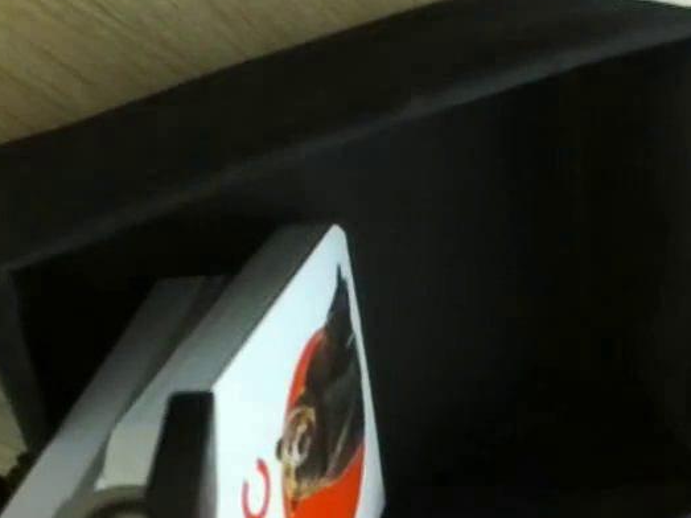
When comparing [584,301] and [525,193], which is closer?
[525,193]

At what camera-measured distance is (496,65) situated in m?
0.196

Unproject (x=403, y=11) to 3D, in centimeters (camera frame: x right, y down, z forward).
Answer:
(1.4, -6.2, 24.9)

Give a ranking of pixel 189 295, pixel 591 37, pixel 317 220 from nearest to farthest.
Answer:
pixel 591 37 < pixel 189 295 < pixel 317 220

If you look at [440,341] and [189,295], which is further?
[440,341]

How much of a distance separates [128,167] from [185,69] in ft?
0.175

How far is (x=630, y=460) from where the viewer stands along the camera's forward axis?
0.935ft

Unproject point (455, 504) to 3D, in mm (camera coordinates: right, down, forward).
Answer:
(32, 73, 285)

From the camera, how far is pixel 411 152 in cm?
26.0

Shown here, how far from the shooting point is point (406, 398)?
0.286 meters

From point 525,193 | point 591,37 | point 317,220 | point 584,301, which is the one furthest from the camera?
point 584,301

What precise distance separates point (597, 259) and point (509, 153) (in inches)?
1.72

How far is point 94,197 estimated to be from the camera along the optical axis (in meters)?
0.175

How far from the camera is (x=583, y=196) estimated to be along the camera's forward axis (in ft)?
0.919

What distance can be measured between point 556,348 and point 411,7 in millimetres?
117

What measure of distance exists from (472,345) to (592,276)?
0.134ft

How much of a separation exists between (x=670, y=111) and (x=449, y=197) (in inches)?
2.45

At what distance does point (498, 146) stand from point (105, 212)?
134mm

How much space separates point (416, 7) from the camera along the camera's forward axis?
0.252 m

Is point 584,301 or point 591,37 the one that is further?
point 584,301

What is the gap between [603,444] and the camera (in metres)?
0.293

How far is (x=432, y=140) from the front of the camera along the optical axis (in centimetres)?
26.1

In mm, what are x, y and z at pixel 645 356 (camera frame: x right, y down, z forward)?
(86, 28, 282)
